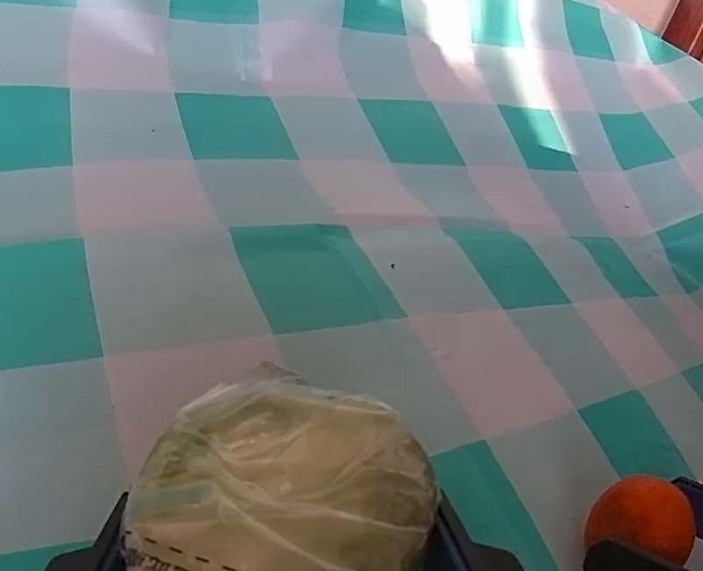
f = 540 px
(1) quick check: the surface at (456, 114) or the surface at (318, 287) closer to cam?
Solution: The surface at (318, 287)
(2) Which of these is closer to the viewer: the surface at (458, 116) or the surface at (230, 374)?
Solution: The surface at (230, 374)
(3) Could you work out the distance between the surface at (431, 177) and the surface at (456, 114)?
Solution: About 7 cm
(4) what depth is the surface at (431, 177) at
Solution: About 30 cm
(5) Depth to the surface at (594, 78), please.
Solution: About 42 cm
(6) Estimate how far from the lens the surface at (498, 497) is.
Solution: About 16 cm
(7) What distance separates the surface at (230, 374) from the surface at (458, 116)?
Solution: About 26 cm
